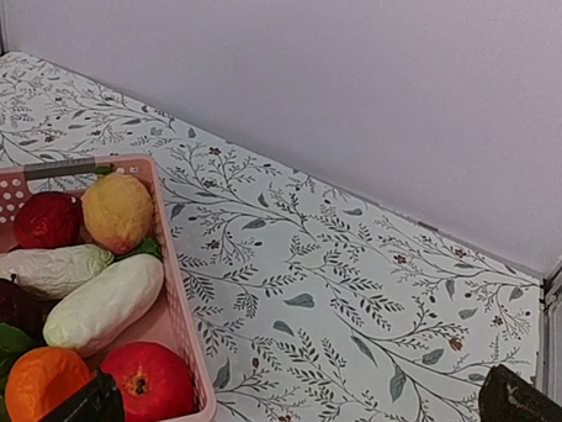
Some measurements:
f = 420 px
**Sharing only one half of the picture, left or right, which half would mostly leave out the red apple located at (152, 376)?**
right

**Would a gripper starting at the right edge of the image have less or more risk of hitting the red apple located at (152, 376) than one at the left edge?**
less

